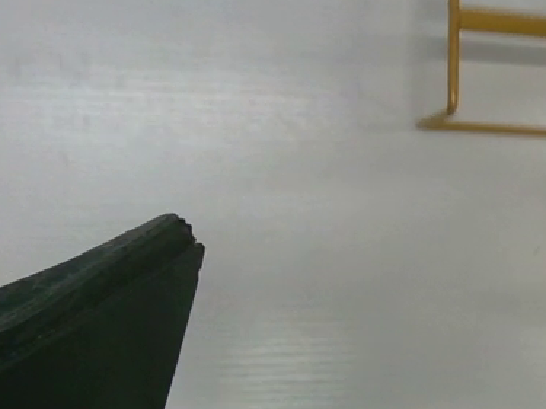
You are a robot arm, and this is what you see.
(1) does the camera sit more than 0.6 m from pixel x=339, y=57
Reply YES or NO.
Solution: NO
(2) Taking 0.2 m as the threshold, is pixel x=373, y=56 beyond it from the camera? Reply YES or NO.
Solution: YES
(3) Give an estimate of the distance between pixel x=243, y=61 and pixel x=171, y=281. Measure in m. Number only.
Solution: 0.217
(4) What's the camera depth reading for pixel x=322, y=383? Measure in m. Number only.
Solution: 0.349
